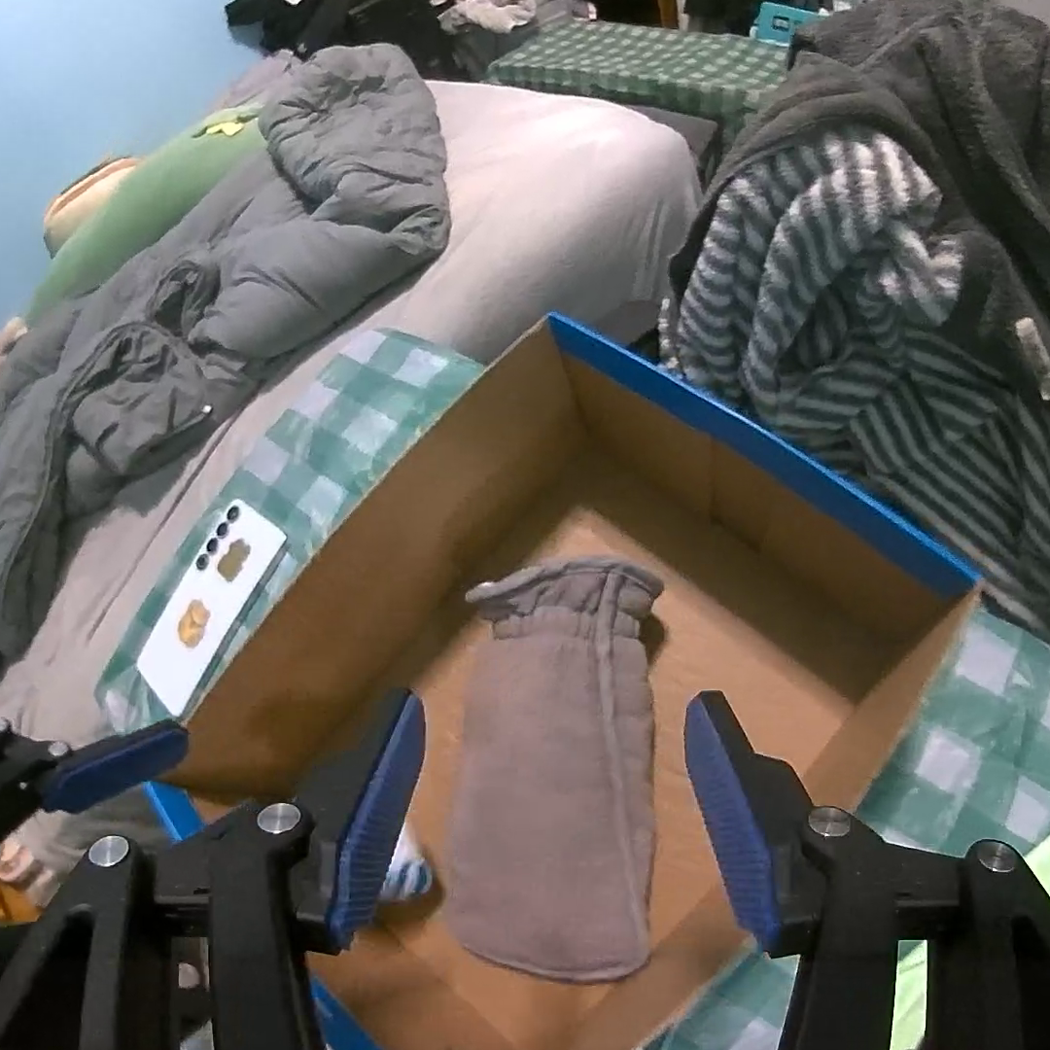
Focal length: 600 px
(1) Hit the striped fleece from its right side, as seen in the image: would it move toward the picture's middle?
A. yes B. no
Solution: A. yes
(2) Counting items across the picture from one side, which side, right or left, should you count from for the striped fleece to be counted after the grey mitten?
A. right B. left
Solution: B. left
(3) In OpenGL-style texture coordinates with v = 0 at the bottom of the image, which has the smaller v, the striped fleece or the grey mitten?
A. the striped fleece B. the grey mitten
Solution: B. the grey mitten
